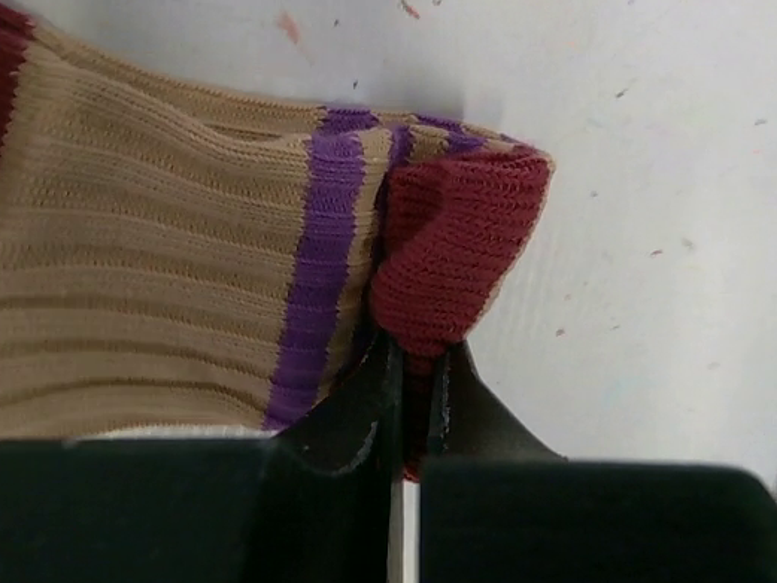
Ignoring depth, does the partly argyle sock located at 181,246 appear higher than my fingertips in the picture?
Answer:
Yes.
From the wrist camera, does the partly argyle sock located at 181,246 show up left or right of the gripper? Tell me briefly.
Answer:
The partly argyle sock located at 181,246 is positioned to the gripper's left.
